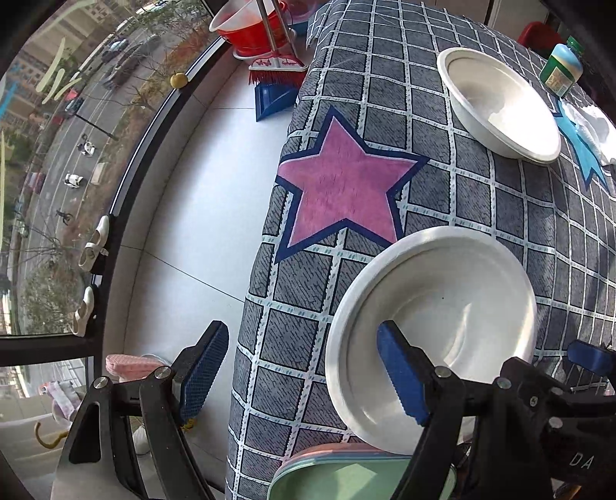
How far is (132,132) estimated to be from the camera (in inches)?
32.73

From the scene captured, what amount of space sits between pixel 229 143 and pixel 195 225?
41.6cm

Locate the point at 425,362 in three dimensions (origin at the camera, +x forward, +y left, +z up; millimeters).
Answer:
(74, -45, -38)

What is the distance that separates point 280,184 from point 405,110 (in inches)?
5.31

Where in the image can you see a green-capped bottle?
[562, 69]

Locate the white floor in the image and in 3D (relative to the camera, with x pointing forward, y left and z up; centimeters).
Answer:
(200, 184), at (98.2, 47.8, 35.5)

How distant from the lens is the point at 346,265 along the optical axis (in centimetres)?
16.5

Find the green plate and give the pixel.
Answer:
(346, 480)

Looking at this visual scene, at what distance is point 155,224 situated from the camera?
40.15 inches

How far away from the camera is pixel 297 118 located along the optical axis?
0.186 meters

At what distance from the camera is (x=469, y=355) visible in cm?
13.7

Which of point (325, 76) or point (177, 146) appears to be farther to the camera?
point (177, 146)

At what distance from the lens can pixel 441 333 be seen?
145 millimetres

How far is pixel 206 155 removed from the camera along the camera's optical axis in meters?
0.997

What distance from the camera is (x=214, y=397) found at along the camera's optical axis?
802 millimetres

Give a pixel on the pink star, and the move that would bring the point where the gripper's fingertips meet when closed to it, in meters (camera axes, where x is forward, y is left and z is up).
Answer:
[342,184], offset (0.041, -0.029, 0.093)

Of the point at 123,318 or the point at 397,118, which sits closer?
the point at 397,118

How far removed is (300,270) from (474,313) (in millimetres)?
136

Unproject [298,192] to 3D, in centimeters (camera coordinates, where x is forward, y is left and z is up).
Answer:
(17.7, 0.4, 5.3)

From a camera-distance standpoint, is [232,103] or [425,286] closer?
[425,286]

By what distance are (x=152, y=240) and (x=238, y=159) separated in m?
0.590
